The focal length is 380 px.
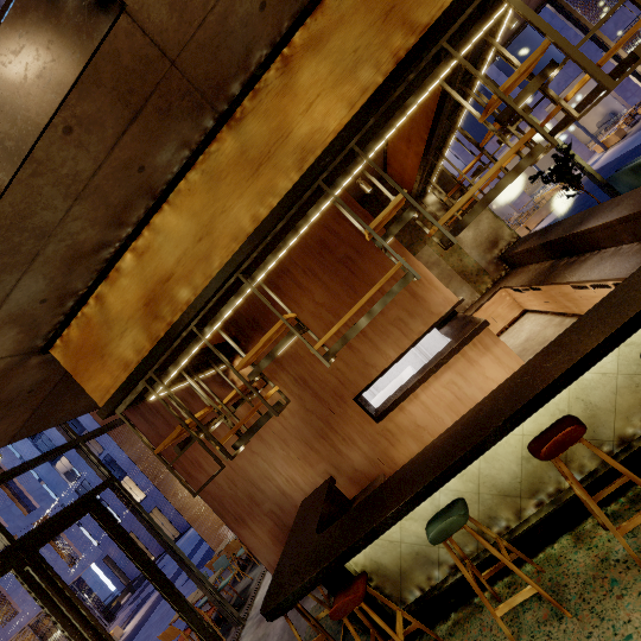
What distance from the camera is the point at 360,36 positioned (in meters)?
3.21

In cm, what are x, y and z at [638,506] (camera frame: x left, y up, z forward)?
(-240, -142, 297)

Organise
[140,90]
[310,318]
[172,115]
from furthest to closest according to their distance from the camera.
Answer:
1. [310,318]
2. [172,115]
3. [140,90]

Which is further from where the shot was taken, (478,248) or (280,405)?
(478,248)

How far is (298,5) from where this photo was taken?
10.3ft

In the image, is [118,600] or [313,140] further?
[118,600]

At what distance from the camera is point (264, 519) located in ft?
21.1

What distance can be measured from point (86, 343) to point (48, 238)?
1.34 m

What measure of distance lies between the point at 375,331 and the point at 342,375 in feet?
2.88

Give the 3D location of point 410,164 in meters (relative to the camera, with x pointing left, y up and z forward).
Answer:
(-1.74, 3.05, 7.75)

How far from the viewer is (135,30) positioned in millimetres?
2238

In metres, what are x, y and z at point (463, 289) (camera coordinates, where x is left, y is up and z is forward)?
(-3.47, 0.74, 9.55)

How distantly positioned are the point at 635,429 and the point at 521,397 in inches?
43.2

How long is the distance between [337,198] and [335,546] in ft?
10.1

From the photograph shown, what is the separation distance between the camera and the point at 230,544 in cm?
877

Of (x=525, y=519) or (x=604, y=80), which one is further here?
(x=525, y=519)

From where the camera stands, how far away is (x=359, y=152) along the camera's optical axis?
3311 millimetres

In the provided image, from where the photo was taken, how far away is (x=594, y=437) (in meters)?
3.25

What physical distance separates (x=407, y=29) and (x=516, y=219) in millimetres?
21811

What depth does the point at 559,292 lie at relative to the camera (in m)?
6.19

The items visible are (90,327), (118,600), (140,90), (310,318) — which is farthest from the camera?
(118,600)

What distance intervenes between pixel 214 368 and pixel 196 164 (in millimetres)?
3065

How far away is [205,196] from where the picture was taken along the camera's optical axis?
349 centimetres
